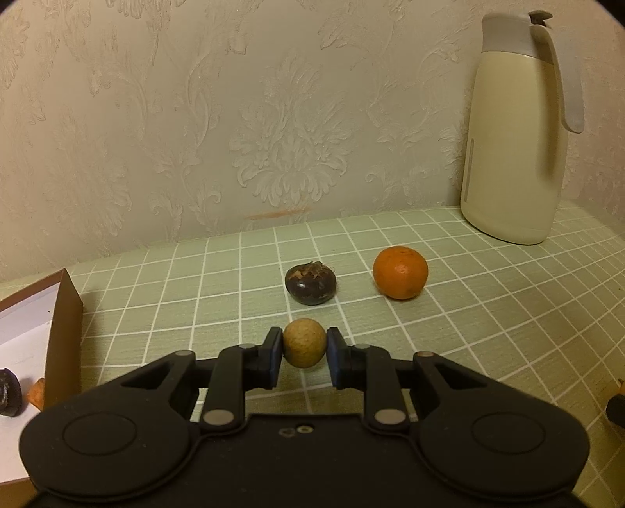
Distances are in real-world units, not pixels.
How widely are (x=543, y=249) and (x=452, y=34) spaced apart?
0.979 feet

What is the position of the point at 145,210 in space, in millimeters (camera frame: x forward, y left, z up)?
(317, 200, 68)

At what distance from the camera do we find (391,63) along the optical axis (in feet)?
0.896

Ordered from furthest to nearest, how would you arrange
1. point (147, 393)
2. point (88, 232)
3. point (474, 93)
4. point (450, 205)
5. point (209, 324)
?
point (450, 205)
point (88, 232)
point (474, 93)
point (209, 324)
point (147, 393)

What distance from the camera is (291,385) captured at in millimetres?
165

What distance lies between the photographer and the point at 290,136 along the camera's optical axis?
1.009ft

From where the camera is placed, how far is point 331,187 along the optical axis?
1.146 feet

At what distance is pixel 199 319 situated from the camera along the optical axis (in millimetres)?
217

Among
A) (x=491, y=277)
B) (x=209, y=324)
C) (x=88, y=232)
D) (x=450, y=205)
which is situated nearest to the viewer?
(x=209, y=324)

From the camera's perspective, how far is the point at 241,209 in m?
0.344

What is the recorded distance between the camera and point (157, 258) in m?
0.298

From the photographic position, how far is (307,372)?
0.567 feet

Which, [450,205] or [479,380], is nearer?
[479,380]

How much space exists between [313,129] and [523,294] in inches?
11.02

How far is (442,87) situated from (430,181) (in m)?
0.134

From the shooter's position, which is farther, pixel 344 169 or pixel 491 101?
pixel 344 169

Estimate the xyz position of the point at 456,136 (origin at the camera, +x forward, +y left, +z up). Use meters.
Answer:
(0.333, -0.206, 0.176)

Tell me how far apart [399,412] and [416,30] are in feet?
1.282

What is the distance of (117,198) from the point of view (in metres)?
0.300

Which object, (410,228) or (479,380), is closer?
(479,380)

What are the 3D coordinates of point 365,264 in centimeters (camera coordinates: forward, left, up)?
(26.4, -5.4, 0.1)

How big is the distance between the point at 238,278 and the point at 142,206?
17.4cm

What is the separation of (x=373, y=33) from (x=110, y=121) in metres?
0.321
